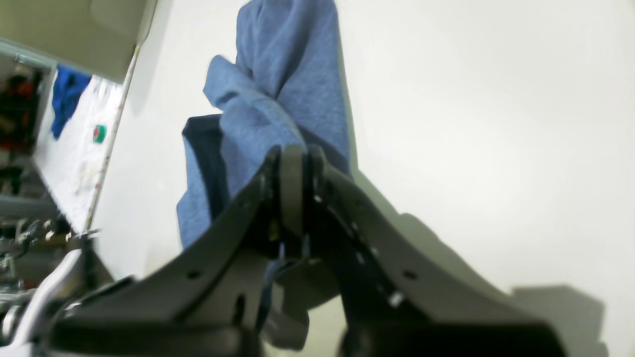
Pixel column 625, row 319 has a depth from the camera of 14.2cm.
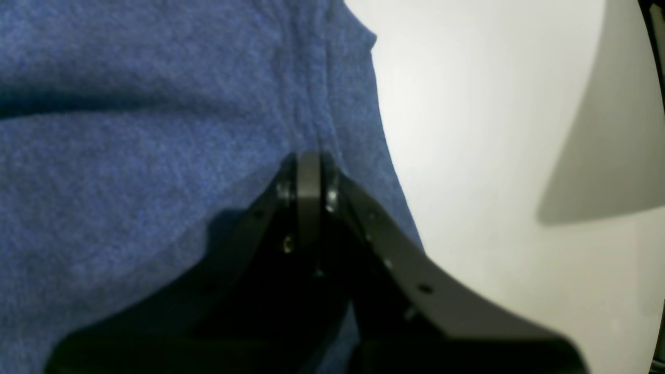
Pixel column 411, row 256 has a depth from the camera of 6.9cm.
